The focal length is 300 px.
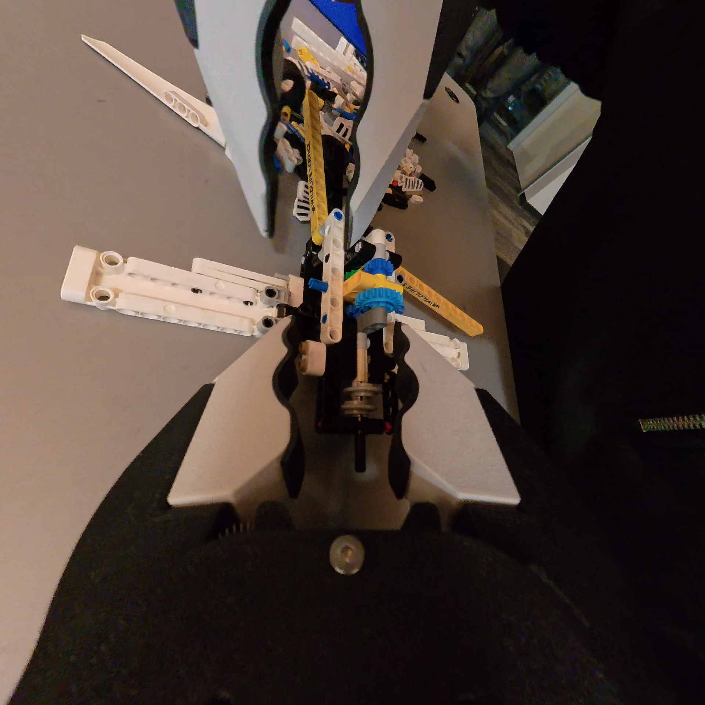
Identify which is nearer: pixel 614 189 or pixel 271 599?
pixel 271 599

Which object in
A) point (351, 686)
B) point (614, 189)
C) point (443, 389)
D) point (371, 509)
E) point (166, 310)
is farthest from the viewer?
point (614, 189)

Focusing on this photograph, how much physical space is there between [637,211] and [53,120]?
0.324 metres

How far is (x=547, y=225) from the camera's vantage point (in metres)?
0.269

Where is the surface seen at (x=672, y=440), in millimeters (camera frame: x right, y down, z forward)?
(161, 45, 149)

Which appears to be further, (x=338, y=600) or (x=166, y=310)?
(x=166, y=310)

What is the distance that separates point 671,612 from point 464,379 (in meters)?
0.180

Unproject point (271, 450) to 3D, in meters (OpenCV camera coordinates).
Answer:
(-0.020, 0.024, 0.072)

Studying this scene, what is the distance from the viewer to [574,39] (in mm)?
245

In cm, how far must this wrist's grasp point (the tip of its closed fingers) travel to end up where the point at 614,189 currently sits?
20.9

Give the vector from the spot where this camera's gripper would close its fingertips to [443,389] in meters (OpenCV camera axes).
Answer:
(0.028, 0.026, -0.061)

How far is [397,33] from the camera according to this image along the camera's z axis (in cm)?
9.1

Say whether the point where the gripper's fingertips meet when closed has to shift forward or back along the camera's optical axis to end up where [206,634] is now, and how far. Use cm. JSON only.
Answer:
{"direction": "back", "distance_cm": 11.1}

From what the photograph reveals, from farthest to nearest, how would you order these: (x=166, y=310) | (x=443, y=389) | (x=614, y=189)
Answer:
(x=614, y=189) → (x=166, y=310) → (x=443, y=389)

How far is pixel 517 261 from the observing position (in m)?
0.320

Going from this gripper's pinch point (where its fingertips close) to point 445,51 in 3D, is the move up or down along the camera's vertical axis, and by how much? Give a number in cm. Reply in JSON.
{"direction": "up", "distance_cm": 8.1}

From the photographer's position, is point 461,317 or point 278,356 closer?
point 278,356

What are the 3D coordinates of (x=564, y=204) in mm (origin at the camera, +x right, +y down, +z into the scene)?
(178, -125, 249)

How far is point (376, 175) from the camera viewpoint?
11.7 cm

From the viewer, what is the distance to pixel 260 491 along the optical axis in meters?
0.065

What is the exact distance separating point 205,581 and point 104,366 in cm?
10.7

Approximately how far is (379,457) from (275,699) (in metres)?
0.134

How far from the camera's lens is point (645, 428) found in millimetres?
161

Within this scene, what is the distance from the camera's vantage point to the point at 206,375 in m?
0.135

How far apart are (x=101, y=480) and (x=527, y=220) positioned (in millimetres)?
3413

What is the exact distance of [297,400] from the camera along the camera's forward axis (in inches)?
6.09

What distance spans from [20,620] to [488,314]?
0.328 meters
